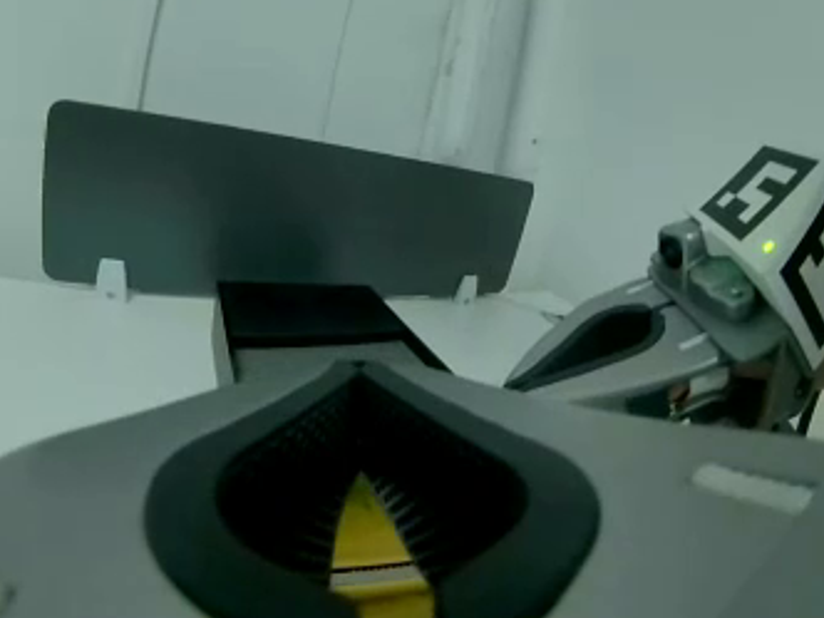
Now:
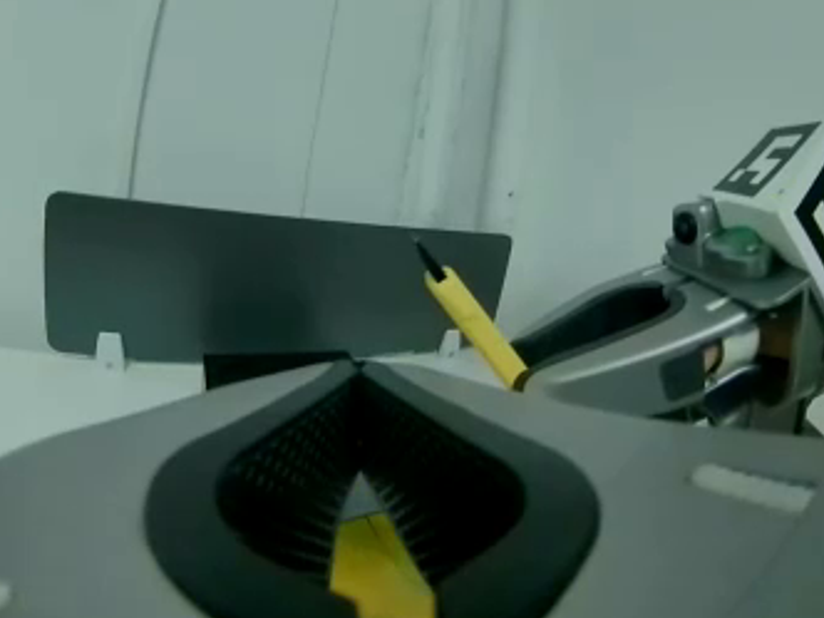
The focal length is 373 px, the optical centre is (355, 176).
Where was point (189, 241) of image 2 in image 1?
[204, 161]
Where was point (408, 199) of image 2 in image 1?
[432, 132]
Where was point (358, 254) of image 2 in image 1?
[381, 187]
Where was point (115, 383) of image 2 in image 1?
[116, 316]
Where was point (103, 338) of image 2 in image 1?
[104, 266]
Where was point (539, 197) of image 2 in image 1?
[559, 149]
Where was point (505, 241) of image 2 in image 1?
[527, 188]
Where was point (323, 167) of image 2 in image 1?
[345, 98]
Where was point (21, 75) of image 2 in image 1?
out of view
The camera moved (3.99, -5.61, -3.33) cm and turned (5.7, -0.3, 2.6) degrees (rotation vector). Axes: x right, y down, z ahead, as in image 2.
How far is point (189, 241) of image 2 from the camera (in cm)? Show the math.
In image 1: (204, 161)
Lens distortion: too large to triangulate
Depth by eye ≈ 49.1 cm
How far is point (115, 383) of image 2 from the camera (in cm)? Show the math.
In image 1: (116, 316)
Lens distortion: too large to triangulate
Depth by eye ≈ 42.6 cm
